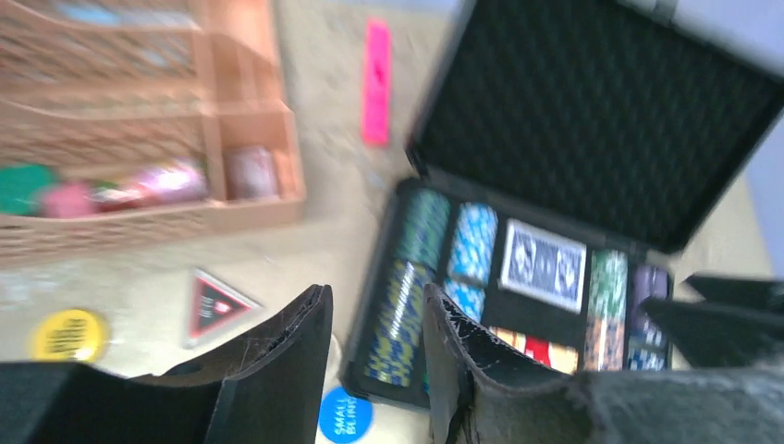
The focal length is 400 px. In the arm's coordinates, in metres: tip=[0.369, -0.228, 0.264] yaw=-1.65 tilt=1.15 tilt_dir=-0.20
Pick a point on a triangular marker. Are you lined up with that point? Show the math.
Triangular marker: pixel (221, 305)
Going straight down, the gripper lands at: (320, 328)
Gap right in the image ~ -0.091 m
Gap up in the image ~ 0.019 m
Image right, in the arm's axes = (cos(yaw), sin(yaw)) = (cos(-1.65), sin(-1.65)) = (-0.079, -0.997)
Image up, in the arm's axes = (-sin(yaw), cos(yaw)) = (0.997, -0.079)
Move = gap right * image right + gap up * image up = -0.091 * (-0.079, -0.997) + 0.019 * (0.997, -0.079) = (0.026, 0.089) m
Goal = tip + move = (0.369, -0.228) + (0.026, 0.089) = (0.395, -0.139) m
Length of the move = sqrt(0.026**2 + 0.089**2) = 0.093 m
Lined up (within 0.02 m)? 0.093 >= 0.02, so no
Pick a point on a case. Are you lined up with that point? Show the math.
Case: pixel (594, 120)
Going straight down, the gripper lands at: (320, 328)
Gap right in the image ~ 0.248 m
Gap up in the image ~ 0.200 m
Image right, in the arm's axes = (cos(yaw), sin(yaw)) = (cos(-1.65), sin(-1.65)) = (-0.079, -0.997)
Image up, in the arm's axes = (-sin(yaw), cos(yaw)) = (0.997, -0.079)
Move = gap right * image right + gap up * image up = 0.248 * (-0.079, -0.997) + 0.200 * (0.997, -0.079) = (0.180, -0.263) m
Goal = tip + move = (0.369, -0.228) + (0.180, -0.263) = (0.549, -0.491) m
Length of the move = sqrt(0.180**2 + (-0.263)**2) = 0.319 m
Lined up (within 0.02 m)? 0.319 >= 0.02, so no
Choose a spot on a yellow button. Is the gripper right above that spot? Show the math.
Yellow button: pixel (72, 335)
Going straight down, the gripper lands at: (320, 328)
Gap right in the image ~ -0.202 m
Gap up in the image ~ -0.010 m
Image right, in the arm's axes = (cos(yaw), sin(yaw)) = (cos(-1.65), sin(-1.65)) = (-0.079, -0.997)
Image up, in the arm's axes = (-sin(yaw), cos(yaw)) = (0.997, -0.079)
Move = gap right * image right + gap up * image up = -0.202 * (-0.079, -0.997) + (-0.010) * (0.997, -0.079) = (0.006, 0.202) m
Goal = tip + move = (0.369, -0.228) + (0.006, 0.202) = (0.375, -0.026) m
Length of the move = sqrt(0.006**2 + 0.202**2) = 0.202 m
Lined up (within 0.02 m)? 0.202 >= 0.02, so no
